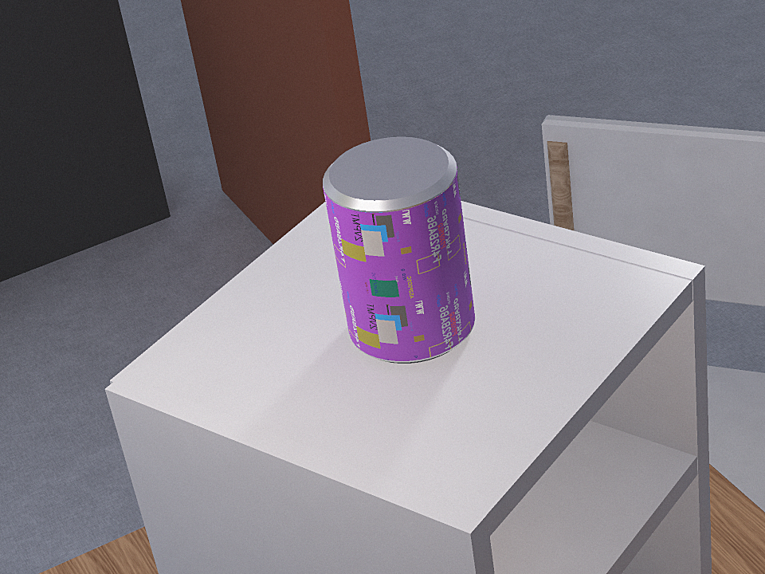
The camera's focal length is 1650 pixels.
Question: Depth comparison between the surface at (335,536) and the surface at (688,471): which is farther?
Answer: the surface at (688,471)

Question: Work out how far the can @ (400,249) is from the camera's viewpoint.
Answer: 887 mm

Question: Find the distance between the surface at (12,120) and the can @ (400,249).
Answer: 2701 mm

